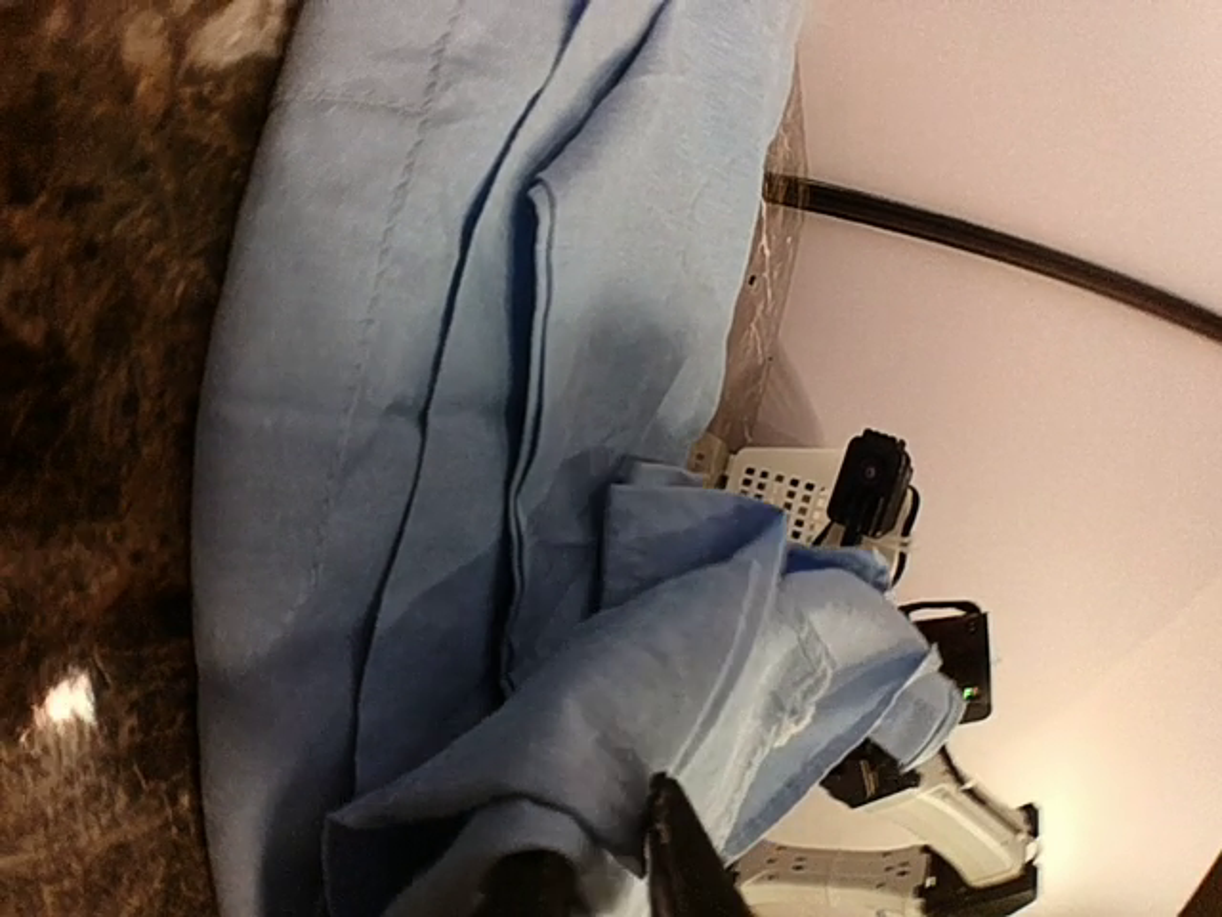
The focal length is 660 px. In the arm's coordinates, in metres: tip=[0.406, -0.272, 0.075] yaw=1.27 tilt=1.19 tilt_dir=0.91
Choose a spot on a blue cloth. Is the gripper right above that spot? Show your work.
Blue cloth: at (489, 256)
Going straight down, the gripper lands at: (356, 695)
Gap right in the image ≈ 0.062 m
Gap up in the image ≈ 0.053 m
Image right, in the arm's axes = (cos(yaw), sin(yaw)) = (cos(1.27), sin(1.27)) = (0.296, 0.955)
Image up, in the arm's axes = (-sin(yaw), cos(yaw)) = (-0.955, 0.296)
Move = gap right × image right + gap up × image up = 0.062 × (0.296, 0.955) + 0.053 × (-0.955, 0.296) = (-0.032, 0.075) m
New position = tip + move = (0.406, -0.272) + (-0.032, 0.075) = (0.374, -0.197) m
Length of the move = √((-0.032)² + 0.075²) = 0.082 m
Lined up (within 0.02 m)? 0.082 ≥ 0.02, so no
